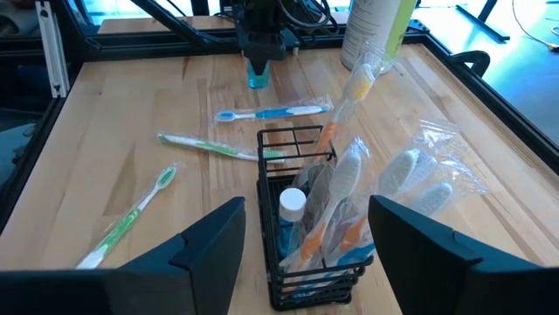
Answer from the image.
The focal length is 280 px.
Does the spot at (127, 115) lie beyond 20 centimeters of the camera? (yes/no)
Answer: yes
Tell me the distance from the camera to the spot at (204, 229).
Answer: 8 centimeters.
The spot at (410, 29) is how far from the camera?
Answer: The spot at (410, 29) sits about 66 centimeters away.
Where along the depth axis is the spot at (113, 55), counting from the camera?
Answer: About 54 centimeters from the camera.
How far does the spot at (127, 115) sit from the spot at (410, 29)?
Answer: roughly 63 centimeters
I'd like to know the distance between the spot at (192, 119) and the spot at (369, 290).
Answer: Estimated: 34 centimeters.
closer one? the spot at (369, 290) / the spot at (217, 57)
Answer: I'd say the spot at (369, 290).
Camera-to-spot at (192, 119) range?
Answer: It's about 45 centimeters away.
